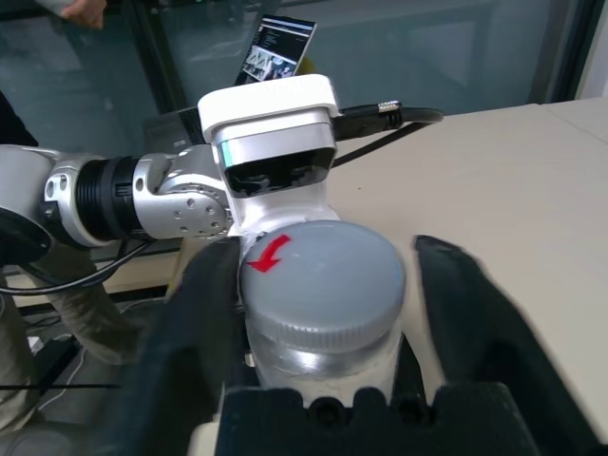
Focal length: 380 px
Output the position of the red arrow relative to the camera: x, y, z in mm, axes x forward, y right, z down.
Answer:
120, -10, 11
